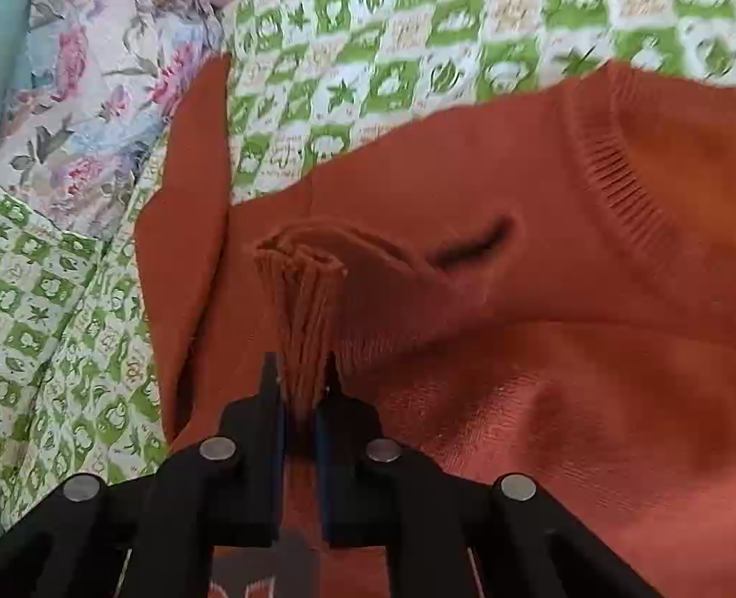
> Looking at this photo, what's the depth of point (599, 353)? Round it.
I'd estimate 6 inches.
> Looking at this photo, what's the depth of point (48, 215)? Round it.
I'd estimate 17 inches.
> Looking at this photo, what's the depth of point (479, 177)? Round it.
I'd estimate 8 inches.
